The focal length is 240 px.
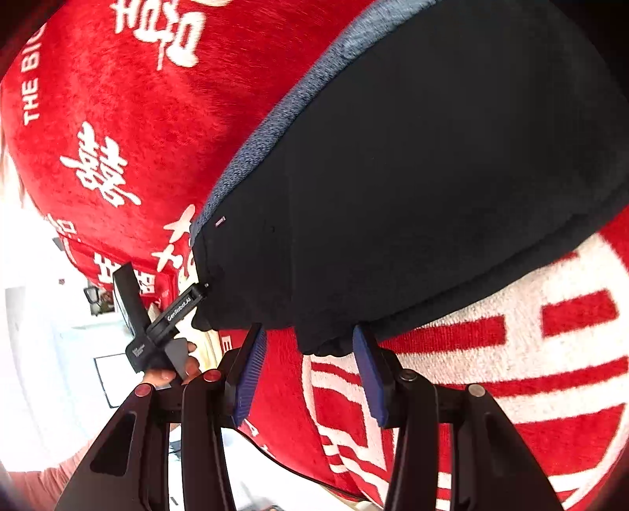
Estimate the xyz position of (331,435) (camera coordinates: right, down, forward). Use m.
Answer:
(0.020, 0.158, 0.187)

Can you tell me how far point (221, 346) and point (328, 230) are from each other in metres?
0.264

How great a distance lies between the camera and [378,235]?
0.437 ft

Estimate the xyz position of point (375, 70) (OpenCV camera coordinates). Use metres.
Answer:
(0.043, -0.130, 0.115)

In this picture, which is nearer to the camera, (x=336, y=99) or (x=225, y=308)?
(x=336, y=99)

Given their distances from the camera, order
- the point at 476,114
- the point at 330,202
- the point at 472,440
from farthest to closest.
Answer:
the point at 330,202 > the point at 476,114 > the point at 472,440

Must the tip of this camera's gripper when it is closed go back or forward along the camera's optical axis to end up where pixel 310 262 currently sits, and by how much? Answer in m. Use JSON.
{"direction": "forward", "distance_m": 0.043}

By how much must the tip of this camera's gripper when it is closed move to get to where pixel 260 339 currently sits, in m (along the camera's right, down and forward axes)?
(-0.026, -0.001, -0.014)

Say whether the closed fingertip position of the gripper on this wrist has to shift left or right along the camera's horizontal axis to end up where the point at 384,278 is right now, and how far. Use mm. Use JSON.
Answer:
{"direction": "right", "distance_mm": 41}

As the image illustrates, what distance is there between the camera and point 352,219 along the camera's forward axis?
145mm

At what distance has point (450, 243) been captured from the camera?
0.104 metres

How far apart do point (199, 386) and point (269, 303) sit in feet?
0.518

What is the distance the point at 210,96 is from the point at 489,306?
272 mm

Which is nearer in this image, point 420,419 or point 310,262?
point 420,419

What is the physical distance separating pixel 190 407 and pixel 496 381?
137 mm

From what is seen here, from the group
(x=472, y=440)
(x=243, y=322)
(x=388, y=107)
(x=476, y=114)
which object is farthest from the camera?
(x=243, y=322)

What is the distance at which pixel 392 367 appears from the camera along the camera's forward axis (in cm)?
8.5

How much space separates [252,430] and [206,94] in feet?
1.358

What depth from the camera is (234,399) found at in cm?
7.2

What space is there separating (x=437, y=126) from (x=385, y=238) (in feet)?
0.232

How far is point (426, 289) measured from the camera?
0.115 metres

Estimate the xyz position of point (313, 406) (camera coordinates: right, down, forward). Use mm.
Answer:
(4, 132, 203)

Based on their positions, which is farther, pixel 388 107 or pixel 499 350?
pixel 388 107

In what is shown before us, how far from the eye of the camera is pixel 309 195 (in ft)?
0.552

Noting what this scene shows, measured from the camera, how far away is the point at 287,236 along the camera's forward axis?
20.1 centimetres

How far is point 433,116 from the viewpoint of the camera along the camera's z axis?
0.099 metres

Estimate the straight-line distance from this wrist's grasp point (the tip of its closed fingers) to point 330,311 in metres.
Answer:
0.034
